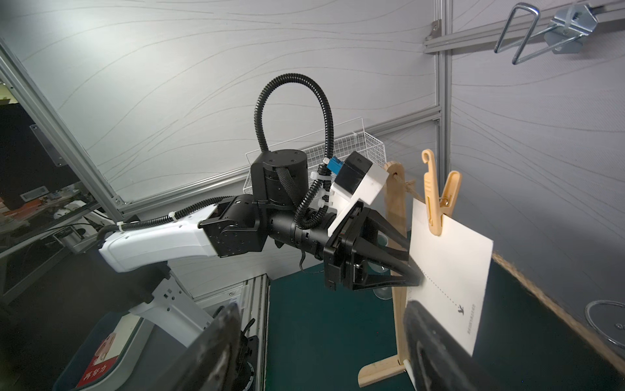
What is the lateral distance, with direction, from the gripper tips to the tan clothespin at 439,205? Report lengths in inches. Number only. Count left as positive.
-4.2
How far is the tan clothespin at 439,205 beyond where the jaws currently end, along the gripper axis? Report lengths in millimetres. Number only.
111
